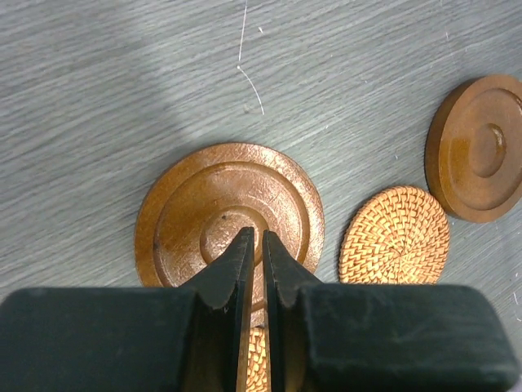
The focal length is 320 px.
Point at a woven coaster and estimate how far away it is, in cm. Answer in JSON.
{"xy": [395, 242], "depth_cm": 22.6}
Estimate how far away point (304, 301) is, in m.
0.04
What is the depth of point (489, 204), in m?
0.25
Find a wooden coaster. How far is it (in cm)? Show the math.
Pixel: (474, 144)
Edge pixels: (473, 81), (473, 221)
Apparent size = 221 - 81 = 140 px
Physical size ≈ 10.2 cm
Distance from the camera = focal length * physical size / apparent size = 320 * 10.2 / 140 = 23.3 cm
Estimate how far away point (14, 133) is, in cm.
14.1
